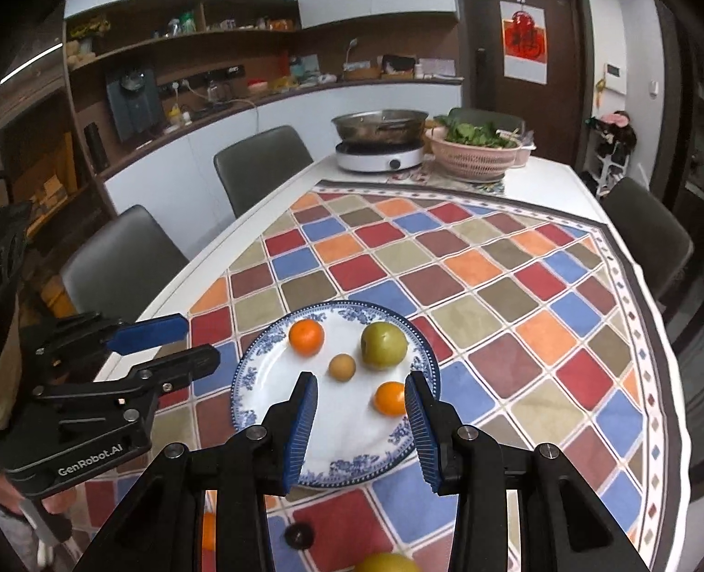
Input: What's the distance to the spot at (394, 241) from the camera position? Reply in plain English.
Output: 46.1 cm, roughly.
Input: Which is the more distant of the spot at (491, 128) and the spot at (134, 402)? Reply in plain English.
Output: The spot at (491, 128) is the more distant one.
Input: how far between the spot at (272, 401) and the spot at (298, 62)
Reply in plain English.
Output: Looks like 241.7 cm.
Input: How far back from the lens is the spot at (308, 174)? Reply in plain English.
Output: About 78.3 cm from the camera.
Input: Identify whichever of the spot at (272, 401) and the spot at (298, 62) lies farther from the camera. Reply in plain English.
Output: The spot at (298, 62).
